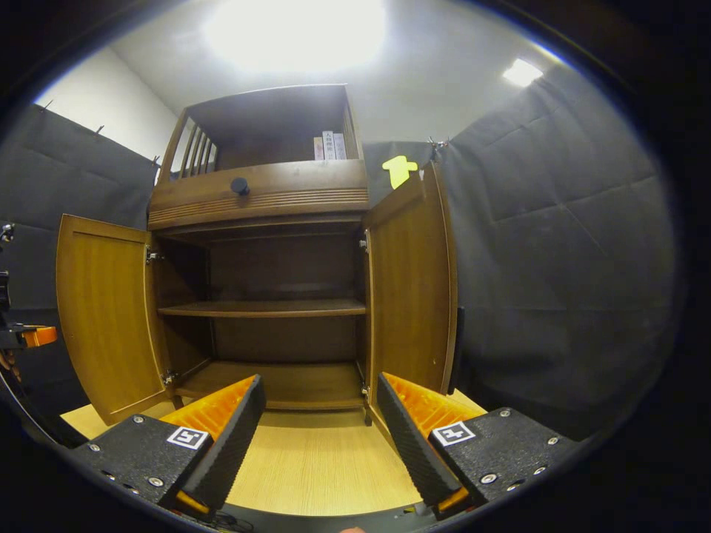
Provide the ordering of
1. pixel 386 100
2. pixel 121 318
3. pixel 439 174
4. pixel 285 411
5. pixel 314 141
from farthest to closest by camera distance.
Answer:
pixel 386 100 > pixel 314 141 > pixel 285 411 > pixel 121 318 > pixel 439 174

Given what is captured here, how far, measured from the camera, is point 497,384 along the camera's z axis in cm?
70.0

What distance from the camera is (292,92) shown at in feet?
1.960

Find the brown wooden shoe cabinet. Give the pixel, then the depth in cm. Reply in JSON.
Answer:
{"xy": [259, 196], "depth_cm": 47.9}

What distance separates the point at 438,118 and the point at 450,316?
1825 mm

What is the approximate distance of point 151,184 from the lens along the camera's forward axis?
94.2cm

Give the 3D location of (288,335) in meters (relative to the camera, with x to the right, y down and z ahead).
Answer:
(-0.238, 0.287, 0.803)

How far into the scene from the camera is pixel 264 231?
1.919ft

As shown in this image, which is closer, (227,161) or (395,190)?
(395,190)

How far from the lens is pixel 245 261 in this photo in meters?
0.797

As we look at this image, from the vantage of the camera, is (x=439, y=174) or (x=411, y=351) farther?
(x=411, y=351)

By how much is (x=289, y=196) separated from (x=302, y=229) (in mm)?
124

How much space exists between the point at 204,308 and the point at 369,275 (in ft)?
1.410

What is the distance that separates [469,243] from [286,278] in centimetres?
79.2

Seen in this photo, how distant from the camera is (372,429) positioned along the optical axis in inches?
19.62

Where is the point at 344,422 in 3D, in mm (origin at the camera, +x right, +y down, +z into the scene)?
(-11, 500, 541)

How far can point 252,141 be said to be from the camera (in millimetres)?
820

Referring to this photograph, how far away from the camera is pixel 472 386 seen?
812 mm
